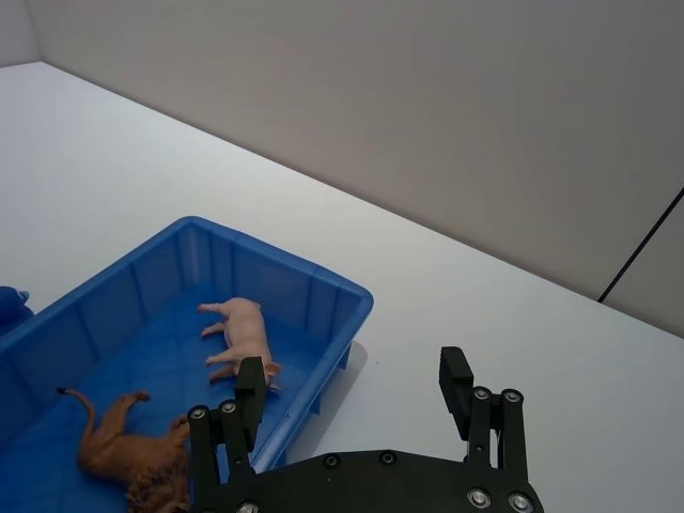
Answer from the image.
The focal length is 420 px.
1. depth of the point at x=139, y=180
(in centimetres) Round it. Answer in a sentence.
I'd estimate 51 cm.
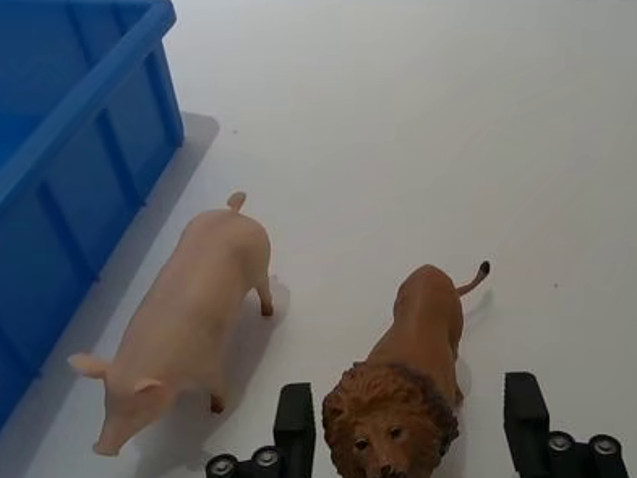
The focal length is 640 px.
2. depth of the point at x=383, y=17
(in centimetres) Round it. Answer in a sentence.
I'd estimate 42 cm.
